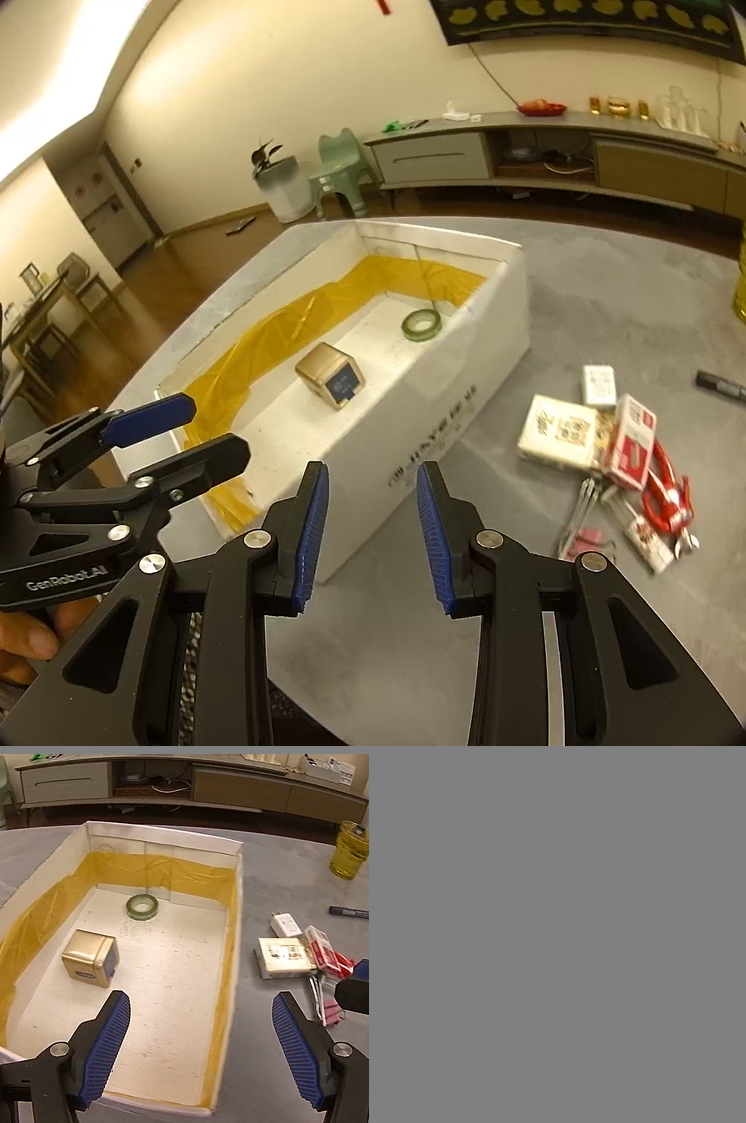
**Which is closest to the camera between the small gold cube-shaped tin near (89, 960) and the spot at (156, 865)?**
The small gold cube-shaped tin near (89, 960).

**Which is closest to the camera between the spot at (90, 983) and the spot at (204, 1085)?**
The spot at (204, 1085).

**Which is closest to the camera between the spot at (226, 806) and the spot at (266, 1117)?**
The spot at (266, 1117).

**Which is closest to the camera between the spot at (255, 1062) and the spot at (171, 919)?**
The spot at (255, 1062).

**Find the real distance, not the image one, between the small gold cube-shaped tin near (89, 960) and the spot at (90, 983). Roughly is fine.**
About 5cm.

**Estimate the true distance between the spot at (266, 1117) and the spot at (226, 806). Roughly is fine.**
About 158cm.

